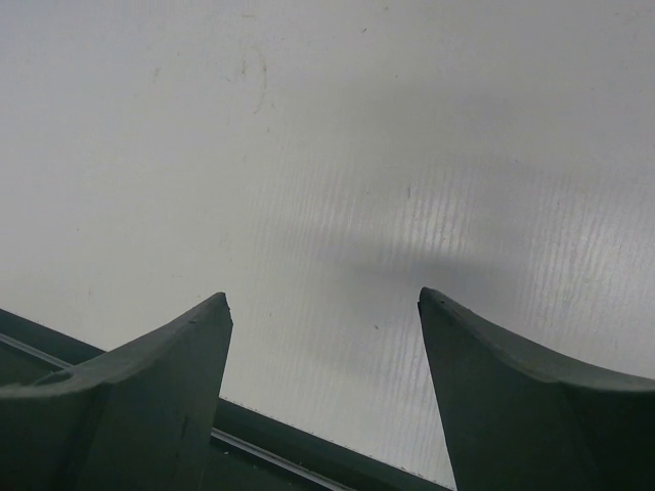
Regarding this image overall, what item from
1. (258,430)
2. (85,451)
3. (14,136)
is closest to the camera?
(85,451)

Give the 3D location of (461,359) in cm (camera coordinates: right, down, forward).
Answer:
(3.5, 2.9, 10.4)

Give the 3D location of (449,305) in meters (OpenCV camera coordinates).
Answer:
(0.038, 0.017, 0.123)

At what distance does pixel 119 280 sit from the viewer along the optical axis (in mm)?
324

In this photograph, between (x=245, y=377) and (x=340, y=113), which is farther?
(x=245, y=377)

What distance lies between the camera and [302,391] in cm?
27.0

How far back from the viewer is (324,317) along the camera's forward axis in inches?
10.32

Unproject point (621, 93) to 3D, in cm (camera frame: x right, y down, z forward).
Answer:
(15.2, -8.1, 20.3)

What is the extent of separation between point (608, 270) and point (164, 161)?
30.1 centimetres

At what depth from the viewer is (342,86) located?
9.91 inches

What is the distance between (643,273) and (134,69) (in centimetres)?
36.8

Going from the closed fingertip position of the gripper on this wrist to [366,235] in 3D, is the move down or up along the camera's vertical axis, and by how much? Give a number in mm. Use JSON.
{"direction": "up", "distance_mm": 26}

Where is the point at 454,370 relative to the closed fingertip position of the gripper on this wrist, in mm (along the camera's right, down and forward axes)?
(36, 16, -41)

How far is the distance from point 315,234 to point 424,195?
0.241ft

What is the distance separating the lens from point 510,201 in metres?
0.22

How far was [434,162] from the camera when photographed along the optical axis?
0.23 m

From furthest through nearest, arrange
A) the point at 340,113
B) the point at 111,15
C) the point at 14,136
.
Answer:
the point at 14,136, the point at 111,15, the point at 340,113

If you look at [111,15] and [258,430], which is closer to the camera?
[258,430]

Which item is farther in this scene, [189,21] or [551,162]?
[189,21]

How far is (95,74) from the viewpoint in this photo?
1.067ft

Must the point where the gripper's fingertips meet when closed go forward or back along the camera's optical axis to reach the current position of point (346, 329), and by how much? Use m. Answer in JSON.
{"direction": "forward", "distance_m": 0.108}

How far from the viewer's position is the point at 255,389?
0.28m

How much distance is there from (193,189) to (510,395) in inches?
10.51

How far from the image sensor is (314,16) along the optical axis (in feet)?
0.84

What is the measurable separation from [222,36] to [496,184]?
21.4 cm

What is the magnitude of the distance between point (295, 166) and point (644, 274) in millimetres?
207

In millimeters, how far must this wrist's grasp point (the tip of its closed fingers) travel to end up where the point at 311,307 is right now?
118
